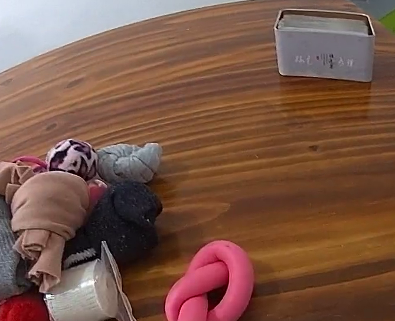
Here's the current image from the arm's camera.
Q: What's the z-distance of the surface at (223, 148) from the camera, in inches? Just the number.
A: 12.8
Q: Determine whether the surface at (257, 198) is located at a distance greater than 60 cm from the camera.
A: Nope.
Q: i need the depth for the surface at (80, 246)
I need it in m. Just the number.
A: 0.229
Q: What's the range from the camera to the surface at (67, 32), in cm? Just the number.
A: 183.9
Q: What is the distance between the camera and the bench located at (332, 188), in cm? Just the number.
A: 26.6
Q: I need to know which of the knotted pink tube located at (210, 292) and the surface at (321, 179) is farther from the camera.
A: surface at (321, 179)
